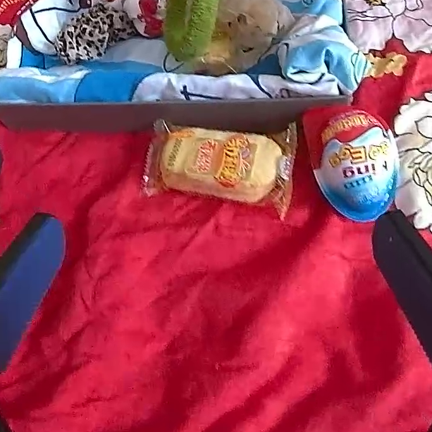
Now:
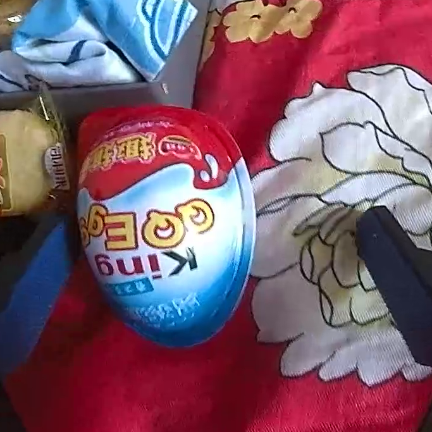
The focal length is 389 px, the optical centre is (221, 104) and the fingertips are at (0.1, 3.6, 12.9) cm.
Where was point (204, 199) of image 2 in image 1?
[387, 142]
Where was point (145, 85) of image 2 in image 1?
[344, 97]
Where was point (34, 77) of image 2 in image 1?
[288, 90]
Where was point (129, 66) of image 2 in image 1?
[340, 87]
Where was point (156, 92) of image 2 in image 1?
[348, 100]
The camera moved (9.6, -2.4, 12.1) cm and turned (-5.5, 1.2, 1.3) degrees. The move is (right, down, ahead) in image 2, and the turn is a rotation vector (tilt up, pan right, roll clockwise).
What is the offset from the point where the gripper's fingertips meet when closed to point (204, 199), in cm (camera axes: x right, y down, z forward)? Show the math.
In image 1: (387, 142)
Lens distortion: too large to triangulate
Depth ≈ 9.3 cm
Right of the camera = (x - centre x) · depth / focal length = (204 - 221) · 9.3 / 389 = -0.4 cm
Down from the camera = (y - centre y) · depth / focal length = (199 - 104) · 9.3 / 389 = 2.3 cm
Offset = (right, down, depth) - fingertips = (-0.4, 2.3, 9.3) - (0.1, 3.6, 12.9) = (-0.5, -1.3, -3.6) cm
Between the fingers? no
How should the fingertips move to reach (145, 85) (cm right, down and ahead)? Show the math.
In image 1: (344, 97)
Lens distortion: small
Corrected for the turn = (344, 97) rotated by (5.5, -1.2, -1.3) degrees = (335, 57)
Parallax in x = 335 - 145 = 190 px
Pixels from centre = 335 - 221 = 114 px
Depth = (focal length · move right - pixels from centre · move ahead) / parallax = (389 · 9.6 - 114 · 12.1) / 190 = (3734.4 - 1379.4) / 190 = 2355 / 190 = 12.4 cm
Right of the camera = (x - centre x) · depth / focal length = (145 - 221) · 12.4 / 389 = -2.4 cm
Down from the camera = (y - centre y) · depth / focal length = (85 - 104) · 12.4 / 389 = -0.6 cm
Offset = (right, down, depth) - fingertips = (-2.4, -0.6, 12.4) - (0.1, 3.6, 12.9) = (-2.5, -4.2, -0.5) cm
Between the fingers? no
